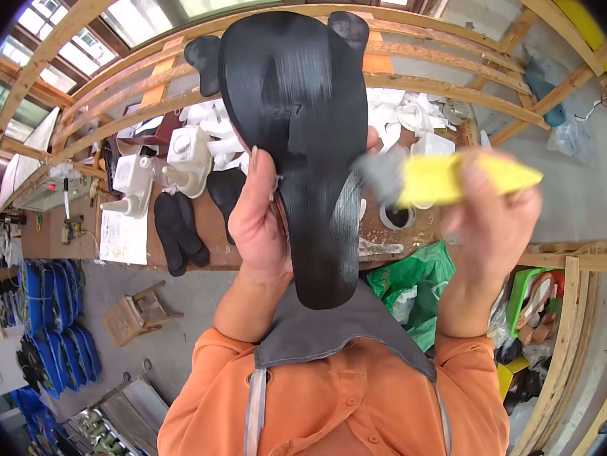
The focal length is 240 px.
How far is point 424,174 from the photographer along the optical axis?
0.134m

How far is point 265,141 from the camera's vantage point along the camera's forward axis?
0.478 ft

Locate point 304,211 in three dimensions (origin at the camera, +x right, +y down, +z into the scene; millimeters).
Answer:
(1, -11, 163)

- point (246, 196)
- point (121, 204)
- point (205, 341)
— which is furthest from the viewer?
point (121, 204)

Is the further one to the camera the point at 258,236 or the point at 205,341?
the point at 205,341

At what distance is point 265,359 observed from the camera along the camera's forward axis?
23.7 cm

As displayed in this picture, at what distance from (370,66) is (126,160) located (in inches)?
29.74

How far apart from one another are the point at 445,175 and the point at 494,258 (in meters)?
0.072

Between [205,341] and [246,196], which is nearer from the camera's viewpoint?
[246,196]

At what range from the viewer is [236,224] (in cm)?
16.2

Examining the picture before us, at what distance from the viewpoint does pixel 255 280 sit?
0.223 m

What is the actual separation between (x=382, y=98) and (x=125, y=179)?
33.43 inches

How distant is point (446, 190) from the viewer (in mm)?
133

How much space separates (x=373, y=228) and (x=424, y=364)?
456 mm

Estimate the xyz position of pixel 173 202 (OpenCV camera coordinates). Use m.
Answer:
(-0.411, -0.083, 0.660)

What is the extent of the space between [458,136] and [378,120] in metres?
0.322

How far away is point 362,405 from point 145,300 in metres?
1.824

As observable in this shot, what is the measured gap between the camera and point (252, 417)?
16.4 centimetres

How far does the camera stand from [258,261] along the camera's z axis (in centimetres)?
17.9

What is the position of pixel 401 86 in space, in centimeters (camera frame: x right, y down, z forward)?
(18.2, -26.6, 35.3)

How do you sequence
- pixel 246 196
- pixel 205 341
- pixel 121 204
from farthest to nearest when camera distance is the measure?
pixel 121 204
pixel 205 341
pixel 246 196

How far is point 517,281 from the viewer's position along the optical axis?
20.75 inches
